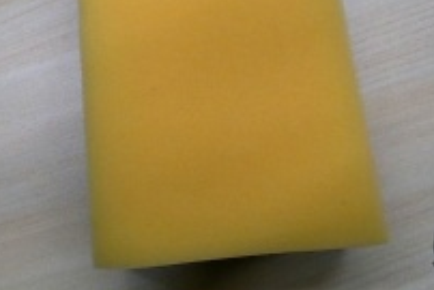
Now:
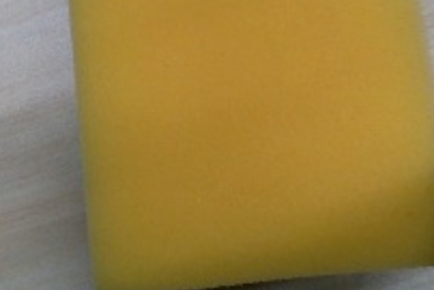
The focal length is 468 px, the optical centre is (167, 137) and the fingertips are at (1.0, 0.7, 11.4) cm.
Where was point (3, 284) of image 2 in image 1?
[18, 278]
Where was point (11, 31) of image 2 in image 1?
[35, 68]
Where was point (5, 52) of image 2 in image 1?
[29, 85]
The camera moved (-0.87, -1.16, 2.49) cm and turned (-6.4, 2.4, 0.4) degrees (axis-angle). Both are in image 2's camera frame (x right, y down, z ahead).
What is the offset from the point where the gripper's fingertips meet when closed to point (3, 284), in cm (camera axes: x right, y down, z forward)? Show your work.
In image 1: (18, 278)
Lens distortion: small
Corrected for the turn = (18, 278) rotated by (6.4, -2.4, -0.4) degrees = (1, 225)
Disparity in y = 225 - 284 = -59 px
Pixels from centre = 225 - 137 = 88 px
Depth = (focal length * move down - pixels from centre * move ahead) / disparity = (468 * (-1.16) - 88 * 2.49) / (-59) = (-542.88 - 219.12) / (-59) = -762 / (-59) = 12.9 cm
Right of the camera = (x - centre x) * depth / focal length = (3 - 167) * 12.9 / 468 = -4.5 cm
Down from the camera = (y - centre y) * depth / focal length = (284 - 137) * 12.9 / 468 = 4.1 cm
From the fingertips = (right, down, depth) - fingertips = (-4.5, 4.1, 12.9) - (1.0, 0.7, 11.4) = (-5.5, 3.4, 1.5) cm
Is that point where the fingertips would close? no
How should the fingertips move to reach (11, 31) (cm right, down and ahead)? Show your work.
In image 1: (35, 68)
Lens distortion: small
Corrected for the turn = (35, 68) rotated by (6.4, -2.4, -0.4) degrees = (10, 13)
Disparity in y = 13 - 31 = -18 px
Pixels from centre = 13 - 137 = -124 px
Depth = (focal length * move down - pixels from centre * move ahead) / disparity = (468 * (-1.16) - (-124) * 2.49) / (-18) = (-542.88 - (-308.76)) / (-18) = -234.12 / (-18) = 13.0 cm
Right of the camera = (x - centre x) * depth / focal length = (11 - 167) * 13.0 / 468 = -4.3 cm
Down from the camera = (y - centre y) * depth / focal length = (31 - 137) * 13.0 / 468 = -2.9 cm
From the fingertips = (right, down, depth) - fingertips = (-4.3, -2.9, 13.0) - (1.0, 0.7, 11.4) = (-5.3, -3.6, 1.6) cm
Is that point where the fingertips would close? no
